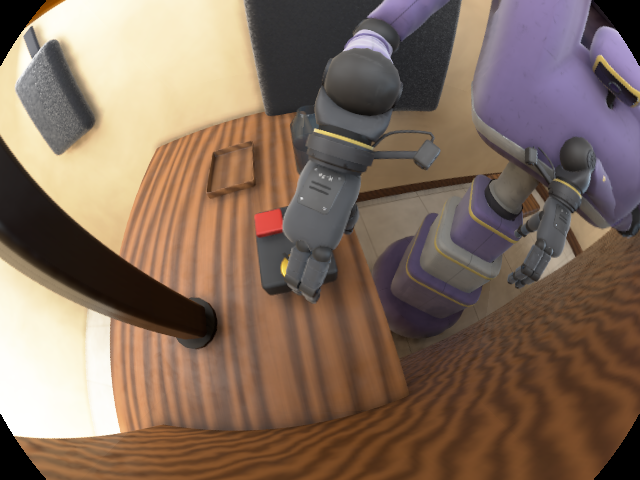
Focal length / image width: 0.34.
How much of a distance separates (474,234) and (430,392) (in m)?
0.448

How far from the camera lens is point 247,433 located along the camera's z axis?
258 mm

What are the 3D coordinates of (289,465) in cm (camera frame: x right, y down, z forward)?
(-3.2, 23.8, 14.2)

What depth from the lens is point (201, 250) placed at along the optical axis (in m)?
0.466

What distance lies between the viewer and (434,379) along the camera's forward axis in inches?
13.14

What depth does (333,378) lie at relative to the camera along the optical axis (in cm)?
32.8

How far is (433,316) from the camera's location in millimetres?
904

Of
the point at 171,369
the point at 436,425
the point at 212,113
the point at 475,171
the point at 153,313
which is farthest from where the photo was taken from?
the point at 475,171

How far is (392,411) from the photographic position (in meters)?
0.250

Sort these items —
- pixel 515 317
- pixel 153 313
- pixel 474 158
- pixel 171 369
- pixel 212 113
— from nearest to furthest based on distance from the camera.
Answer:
pixel 153 313
pixel 171 369
pixel 515 317
pixel 212 113
pixel 474 158

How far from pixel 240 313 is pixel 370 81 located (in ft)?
1.370

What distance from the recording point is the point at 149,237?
49.4 cm

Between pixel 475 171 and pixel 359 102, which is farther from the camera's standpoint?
pixel 475 171

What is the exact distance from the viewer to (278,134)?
26.84 inches

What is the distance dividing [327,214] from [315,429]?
1.066 feet

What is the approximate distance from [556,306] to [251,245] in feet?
2.427

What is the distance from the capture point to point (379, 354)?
345mm

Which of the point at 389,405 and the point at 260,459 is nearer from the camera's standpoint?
the point at 260,459

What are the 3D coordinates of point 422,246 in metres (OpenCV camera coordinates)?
(0.398, 0.025, 0.788)

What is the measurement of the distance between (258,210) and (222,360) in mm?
348

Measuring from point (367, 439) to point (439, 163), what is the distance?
1.583m

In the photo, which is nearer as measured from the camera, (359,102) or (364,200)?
(359,102)

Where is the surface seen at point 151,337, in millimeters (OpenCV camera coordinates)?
(-381, 220, 358)
